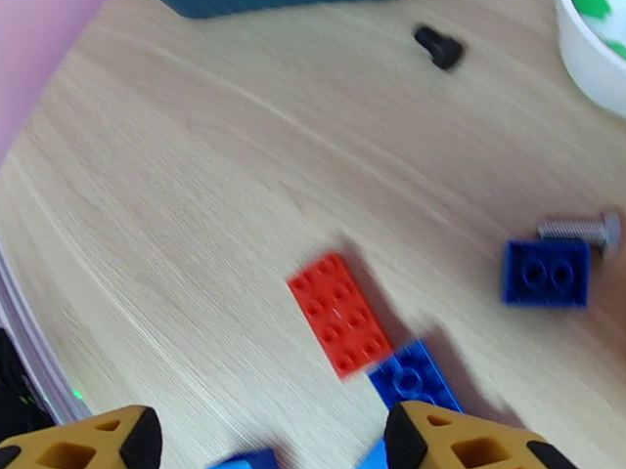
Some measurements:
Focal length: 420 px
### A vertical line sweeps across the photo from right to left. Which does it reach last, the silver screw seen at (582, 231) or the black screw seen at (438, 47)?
The black screw.

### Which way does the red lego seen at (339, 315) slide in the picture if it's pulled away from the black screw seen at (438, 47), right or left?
Left.

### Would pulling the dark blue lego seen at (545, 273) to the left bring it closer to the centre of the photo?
Yes.

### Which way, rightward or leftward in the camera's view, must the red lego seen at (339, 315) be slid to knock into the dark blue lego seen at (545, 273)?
Rightward.

